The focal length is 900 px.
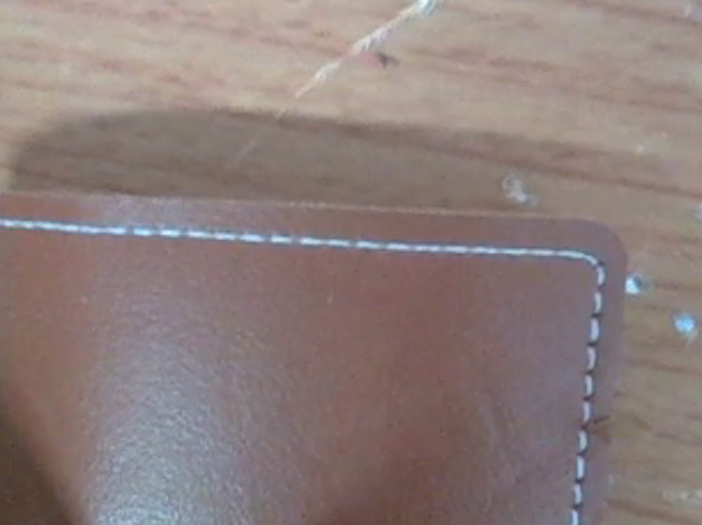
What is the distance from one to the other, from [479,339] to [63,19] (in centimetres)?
6.7

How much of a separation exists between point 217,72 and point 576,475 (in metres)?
0.064

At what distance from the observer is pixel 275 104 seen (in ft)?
0.369

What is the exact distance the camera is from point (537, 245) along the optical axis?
9.5 cm

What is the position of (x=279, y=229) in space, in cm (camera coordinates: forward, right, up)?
(9.5, -0.8, 0.3)

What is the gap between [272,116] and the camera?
0.113 meters

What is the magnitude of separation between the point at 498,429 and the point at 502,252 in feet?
0.061

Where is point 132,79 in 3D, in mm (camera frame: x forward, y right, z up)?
(115, -28, 23)

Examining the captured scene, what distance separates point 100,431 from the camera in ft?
0.321

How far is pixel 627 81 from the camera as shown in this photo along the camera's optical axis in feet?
0.346

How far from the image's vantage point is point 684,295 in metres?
0.106

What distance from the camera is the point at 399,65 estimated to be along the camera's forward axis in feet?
0.360

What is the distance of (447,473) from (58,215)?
0.168 feet

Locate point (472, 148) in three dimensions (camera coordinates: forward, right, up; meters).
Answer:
(0.109, 0.014, 0.013)

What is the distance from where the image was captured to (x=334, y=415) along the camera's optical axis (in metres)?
0.095

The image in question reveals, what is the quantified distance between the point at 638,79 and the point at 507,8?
0.056 feet

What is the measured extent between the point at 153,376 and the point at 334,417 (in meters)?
0.020

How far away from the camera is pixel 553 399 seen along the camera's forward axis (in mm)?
95
